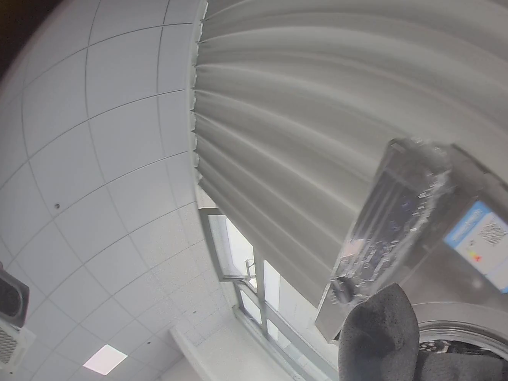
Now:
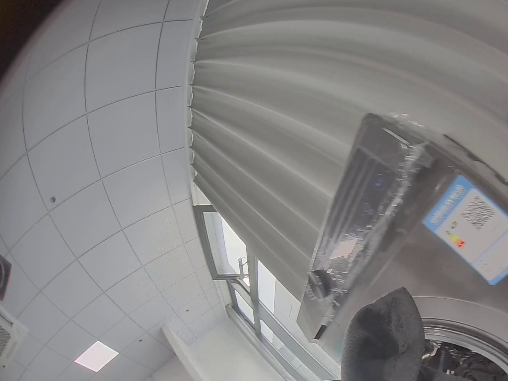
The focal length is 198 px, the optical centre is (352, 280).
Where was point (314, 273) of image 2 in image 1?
[337, 280]
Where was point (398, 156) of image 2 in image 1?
[424, 183]
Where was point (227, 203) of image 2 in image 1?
[234, 206]
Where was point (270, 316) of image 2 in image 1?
[277, 316]
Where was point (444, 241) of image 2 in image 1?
[463, 256]
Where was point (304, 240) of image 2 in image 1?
[314, 242]
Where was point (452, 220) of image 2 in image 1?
[470, 238]
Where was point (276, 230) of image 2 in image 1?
[285, 233]
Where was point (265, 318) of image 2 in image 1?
[272, 318]
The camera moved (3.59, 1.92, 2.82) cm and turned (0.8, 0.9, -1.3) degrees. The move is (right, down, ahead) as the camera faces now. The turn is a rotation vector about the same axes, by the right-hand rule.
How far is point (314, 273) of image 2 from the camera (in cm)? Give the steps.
Same point in image 1: (337, 280)
Lens distortion: small
Without the rotation = (337, 280) rotated by (-0.8, -0.9, 1.3) degrees = (334, 282)
Parallax in x = 334 - 314 = 20 px
Pixels from centre = 334 - 352 = -18 px
Depth = (focal length * move right - pixels from centre * move ahead) / parallax = (198 * 3.59 - (-18) * 2.82) / 20 = (710.82 - (-50.76)) / 20 = 761.58 / 20 = 38.1 cm
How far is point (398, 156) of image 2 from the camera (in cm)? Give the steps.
Same point in image 1: (424, 183)
Lens distortion: too large to triangulate
Estimated depth ≈ 18.1 cm
